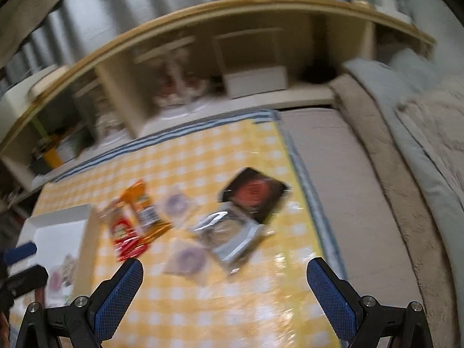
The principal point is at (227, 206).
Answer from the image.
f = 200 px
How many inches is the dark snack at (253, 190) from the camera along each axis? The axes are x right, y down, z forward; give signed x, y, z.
(1.6, -0.7, 10.9)
